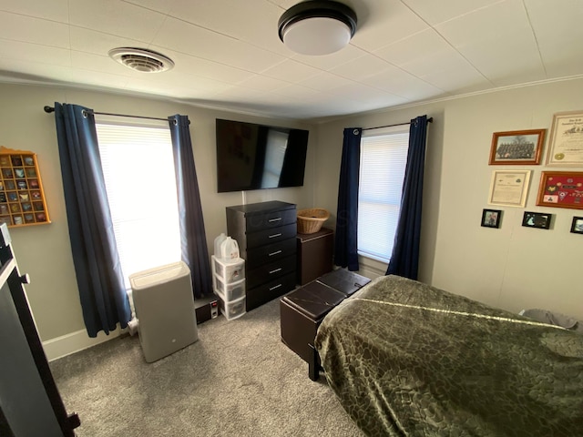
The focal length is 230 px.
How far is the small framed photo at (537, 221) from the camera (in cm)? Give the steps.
Edges: (522, 218), (551, 222)
Actual size ~ 23.7 cm
Apparent size = sqrt((551 - 522)**2 + (222 - 218)**2) = 29 px
Distance from the camera = focal length * actual size / apparent size = 230 * 23.7 / 29 = 188.0 cm
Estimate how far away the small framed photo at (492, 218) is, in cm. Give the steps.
Edges: (481, 217), (501, 220)
Actual size ~ 17.8 cm
Apparent size = sqrt((501 - 481)**2 + (220 - 217)**2) = 20 px
Distance from the camera = focal length * actual size / apparent size = 230 * 17.8 / 20 = 204.7 cm
